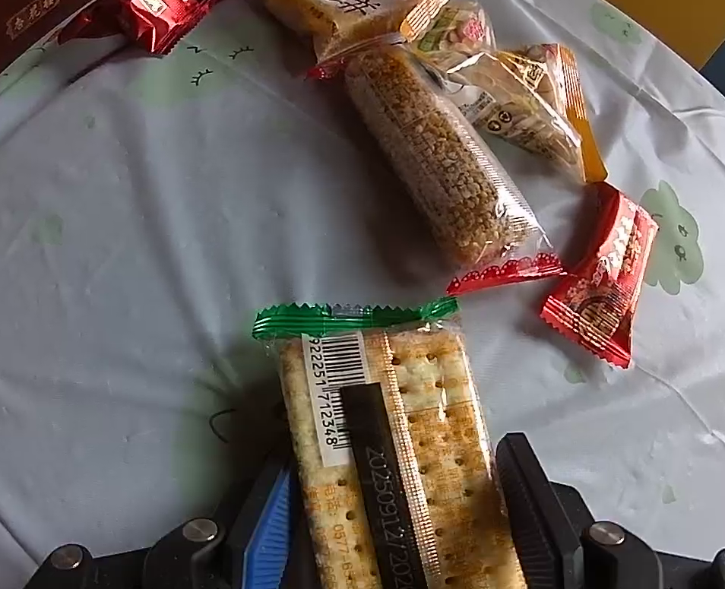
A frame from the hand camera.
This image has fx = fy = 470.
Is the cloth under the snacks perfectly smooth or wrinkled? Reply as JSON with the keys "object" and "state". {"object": "cloth", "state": "wrinkled"}
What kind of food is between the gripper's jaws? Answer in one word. Crackers
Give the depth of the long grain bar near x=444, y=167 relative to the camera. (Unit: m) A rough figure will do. 0.14 metres
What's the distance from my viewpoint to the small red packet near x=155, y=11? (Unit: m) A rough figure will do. 0.16 metres
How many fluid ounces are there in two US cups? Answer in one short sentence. Two US cups hold 16 US fluid ounces.
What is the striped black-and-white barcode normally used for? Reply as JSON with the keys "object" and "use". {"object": "barcode", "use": "scanning to identify a product"}
